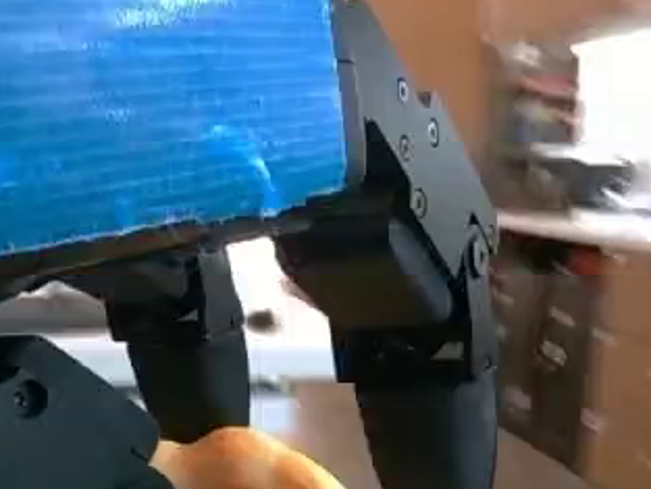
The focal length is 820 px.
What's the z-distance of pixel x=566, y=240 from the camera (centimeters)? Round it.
286 centimeters.

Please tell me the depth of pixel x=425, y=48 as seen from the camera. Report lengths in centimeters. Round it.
351 centimeters.

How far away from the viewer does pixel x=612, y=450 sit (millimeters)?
2487 millimeters.

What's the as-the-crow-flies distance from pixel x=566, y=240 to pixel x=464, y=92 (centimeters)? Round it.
98 centimeters.

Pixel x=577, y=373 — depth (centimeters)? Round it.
272 centimeters.

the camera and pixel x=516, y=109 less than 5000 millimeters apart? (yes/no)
Yes.

